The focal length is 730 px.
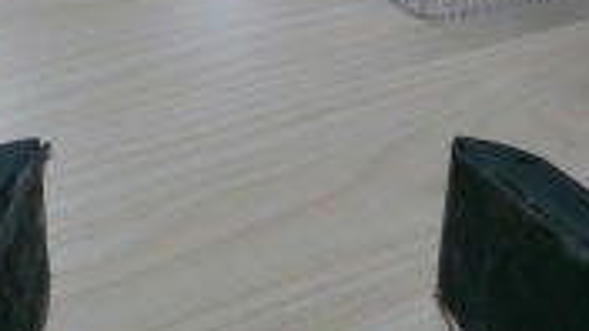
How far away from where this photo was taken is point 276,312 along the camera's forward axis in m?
0.176

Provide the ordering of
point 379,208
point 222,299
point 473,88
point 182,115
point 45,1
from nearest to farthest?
point 222,299 < point 379,208 < point 182,115 < point 473,88 < point 45,1

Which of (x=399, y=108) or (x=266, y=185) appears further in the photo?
(x=399, y=108)

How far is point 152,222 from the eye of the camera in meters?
0.198

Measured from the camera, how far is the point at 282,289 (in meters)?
0.182

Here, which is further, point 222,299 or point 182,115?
point 182,115

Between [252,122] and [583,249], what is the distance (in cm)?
17.4

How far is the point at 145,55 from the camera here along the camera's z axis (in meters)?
0.279

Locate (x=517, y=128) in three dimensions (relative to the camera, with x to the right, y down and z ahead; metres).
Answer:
(0.072, -0.013, 0.254)

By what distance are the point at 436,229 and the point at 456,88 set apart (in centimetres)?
8.4

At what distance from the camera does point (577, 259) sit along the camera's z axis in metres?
0.077

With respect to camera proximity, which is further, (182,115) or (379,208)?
(182,115)

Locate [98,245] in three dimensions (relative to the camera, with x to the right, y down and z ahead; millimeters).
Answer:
(-52, 21, 188)

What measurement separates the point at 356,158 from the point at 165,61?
0.090m

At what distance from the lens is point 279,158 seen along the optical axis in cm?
22.8

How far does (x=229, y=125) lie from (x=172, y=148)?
0.076ft

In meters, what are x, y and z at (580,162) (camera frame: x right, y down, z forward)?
(0.087, -0.001, 0.240)

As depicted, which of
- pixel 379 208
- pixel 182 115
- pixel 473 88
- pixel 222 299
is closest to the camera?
pixel 222 299

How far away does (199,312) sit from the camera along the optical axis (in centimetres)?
17.3

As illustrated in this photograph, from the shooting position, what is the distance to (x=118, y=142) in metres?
0.228

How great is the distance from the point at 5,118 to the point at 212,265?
0.099 metres

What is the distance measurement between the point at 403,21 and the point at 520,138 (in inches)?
3.62

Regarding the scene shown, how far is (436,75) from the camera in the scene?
0.924 ft
